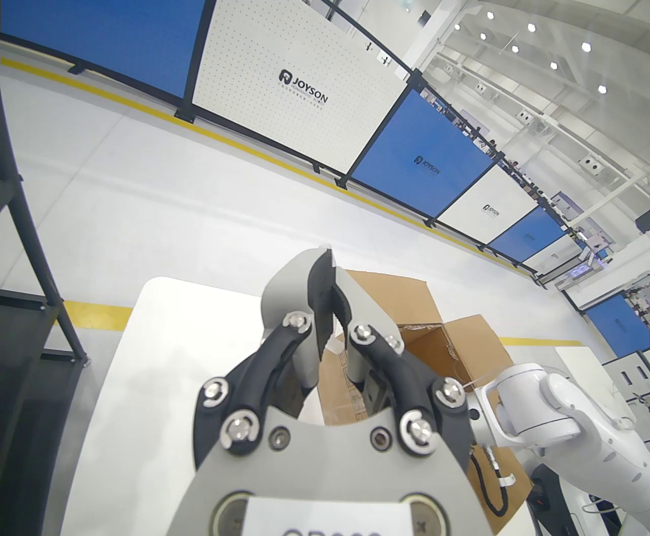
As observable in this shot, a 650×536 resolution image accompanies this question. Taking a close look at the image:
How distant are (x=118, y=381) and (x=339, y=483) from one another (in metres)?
0.46

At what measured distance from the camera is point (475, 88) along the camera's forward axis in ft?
15.09

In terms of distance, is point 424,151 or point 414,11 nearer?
point 424,151

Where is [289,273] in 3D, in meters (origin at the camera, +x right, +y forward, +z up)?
(-0.017, 0.109, -0.002)

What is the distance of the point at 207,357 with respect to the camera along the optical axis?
432mm

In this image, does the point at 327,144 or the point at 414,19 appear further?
the point at 414,19

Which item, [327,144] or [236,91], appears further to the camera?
[327,144]

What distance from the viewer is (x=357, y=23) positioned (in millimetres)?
1602

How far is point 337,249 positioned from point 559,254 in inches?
168.84

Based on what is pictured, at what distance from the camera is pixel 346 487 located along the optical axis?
50 mm

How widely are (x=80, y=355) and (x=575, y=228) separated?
546.8cm

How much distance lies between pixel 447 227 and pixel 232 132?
9.179 feet

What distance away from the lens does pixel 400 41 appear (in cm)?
325.6

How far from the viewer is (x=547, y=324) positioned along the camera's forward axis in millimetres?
3149

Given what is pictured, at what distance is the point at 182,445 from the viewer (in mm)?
342

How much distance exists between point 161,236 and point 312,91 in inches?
60.94

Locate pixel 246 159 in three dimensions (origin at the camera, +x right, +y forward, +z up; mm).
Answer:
(-675, 1966, 901)

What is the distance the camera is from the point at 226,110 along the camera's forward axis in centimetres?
186.7

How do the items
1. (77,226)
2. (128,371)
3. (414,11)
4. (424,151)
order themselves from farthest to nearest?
1. (414,11)
2. (424,151)
3. (77,226)
4. (128,371)

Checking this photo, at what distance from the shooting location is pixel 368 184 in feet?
8.56

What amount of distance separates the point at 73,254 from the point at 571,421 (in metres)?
1.54

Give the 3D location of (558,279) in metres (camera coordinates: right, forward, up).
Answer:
(4.320, 4.334, -0.208)

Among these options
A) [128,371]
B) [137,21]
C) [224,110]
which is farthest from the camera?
[224,110]
